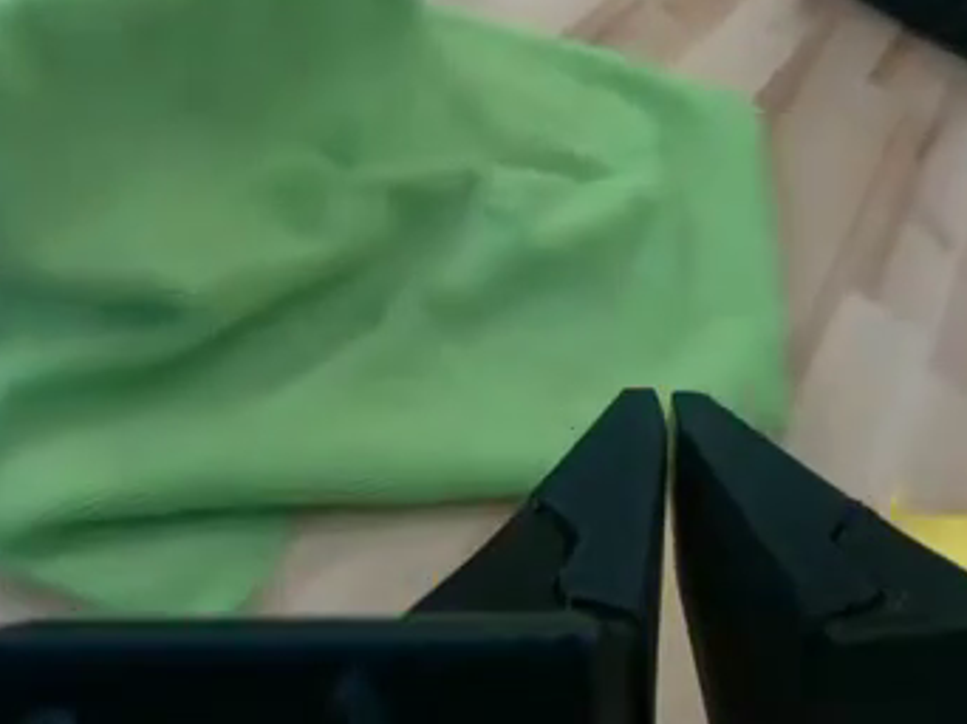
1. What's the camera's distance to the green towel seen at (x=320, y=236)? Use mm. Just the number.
301
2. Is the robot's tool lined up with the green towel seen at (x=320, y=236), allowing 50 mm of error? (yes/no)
No
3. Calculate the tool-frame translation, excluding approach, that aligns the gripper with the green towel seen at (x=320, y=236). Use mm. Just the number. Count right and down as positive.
-97, 37
